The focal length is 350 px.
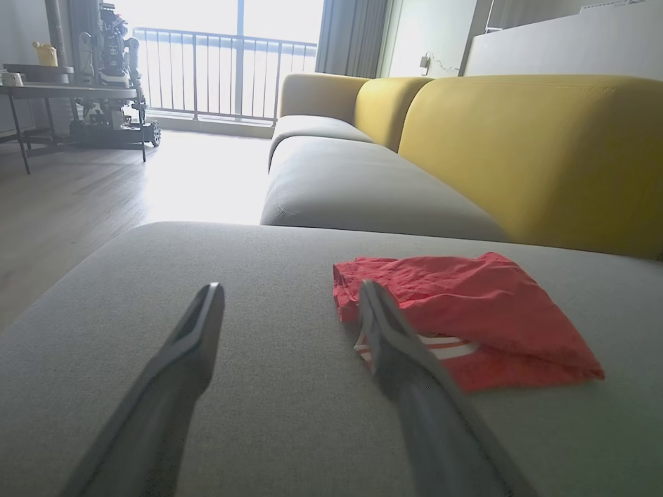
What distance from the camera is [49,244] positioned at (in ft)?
3.602

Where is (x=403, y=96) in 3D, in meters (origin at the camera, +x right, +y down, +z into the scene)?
(0.351, -0.744, 1.704)

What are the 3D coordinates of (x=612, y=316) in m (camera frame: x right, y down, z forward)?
(0.319, 0.078, 0.423)

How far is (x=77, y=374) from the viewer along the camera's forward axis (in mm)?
257

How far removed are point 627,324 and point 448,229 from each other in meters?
0.424

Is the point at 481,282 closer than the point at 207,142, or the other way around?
the point at 481,282

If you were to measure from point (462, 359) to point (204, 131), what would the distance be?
3.478m

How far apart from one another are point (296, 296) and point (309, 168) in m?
0.688

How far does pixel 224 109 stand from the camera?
3.409 metres

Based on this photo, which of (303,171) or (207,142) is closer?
(303,171)

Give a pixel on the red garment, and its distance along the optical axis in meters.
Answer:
[472, 319], 0.317 meters

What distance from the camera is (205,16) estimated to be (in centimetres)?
304.2

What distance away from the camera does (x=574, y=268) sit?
0.534m

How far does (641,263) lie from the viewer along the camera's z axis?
2.044 feet

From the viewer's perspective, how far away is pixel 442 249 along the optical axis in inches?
21.43

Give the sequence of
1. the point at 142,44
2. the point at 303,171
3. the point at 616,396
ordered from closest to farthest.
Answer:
the point at 616,396 → the point at 303,171 → the point at 142,44

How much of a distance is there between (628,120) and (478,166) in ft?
1.199

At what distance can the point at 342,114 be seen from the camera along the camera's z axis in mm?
2604
